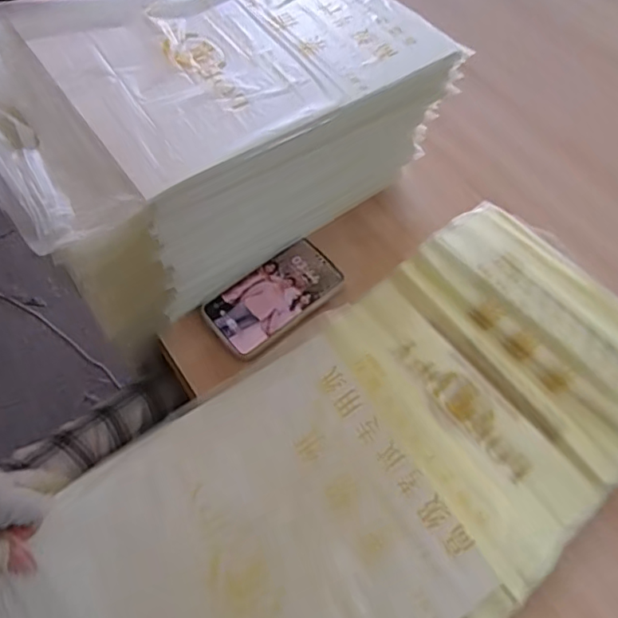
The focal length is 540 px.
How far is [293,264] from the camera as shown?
64.1 cm

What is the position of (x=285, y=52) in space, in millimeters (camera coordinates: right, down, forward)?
(-22, -252, 502)

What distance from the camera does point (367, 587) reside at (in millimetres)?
490

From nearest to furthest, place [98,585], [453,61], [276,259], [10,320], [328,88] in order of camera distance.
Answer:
[98,585] < [328,88] < [453,61] < [276,259] < [10,320]

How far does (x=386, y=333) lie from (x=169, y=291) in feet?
0.80

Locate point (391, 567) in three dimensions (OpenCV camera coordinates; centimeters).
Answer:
(6.7, 21.5, 49.9)

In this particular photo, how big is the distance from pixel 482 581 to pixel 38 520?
367 millimetres

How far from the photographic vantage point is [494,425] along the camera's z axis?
0.59 m

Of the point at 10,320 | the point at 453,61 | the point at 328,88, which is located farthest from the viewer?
the point at 10,320

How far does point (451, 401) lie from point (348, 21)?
410 millimetres

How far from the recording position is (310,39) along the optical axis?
1.696 ft

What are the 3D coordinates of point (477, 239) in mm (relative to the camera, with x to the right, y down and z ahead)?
(202, -87, 675)

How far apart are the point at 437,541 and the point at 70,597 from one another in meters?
0.31

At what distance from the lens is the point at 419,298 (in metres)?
0.63

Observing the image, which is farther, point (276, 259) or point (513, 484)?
point (276, 259)

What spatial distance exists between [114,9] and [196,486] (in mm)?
459

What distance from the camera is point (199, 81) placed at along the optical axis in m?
0.47

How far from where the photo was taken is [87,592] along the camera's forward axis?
428 mm

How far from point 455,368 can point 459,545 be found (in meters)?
0.17

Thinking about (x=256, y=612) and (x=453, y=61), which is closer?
(x=256, y=612)

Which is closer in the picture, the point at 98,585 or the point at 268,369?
the point at 98,585

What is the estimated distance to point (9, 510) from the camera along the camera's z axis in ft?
1.25

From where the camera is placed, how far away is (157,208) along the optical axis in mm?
422
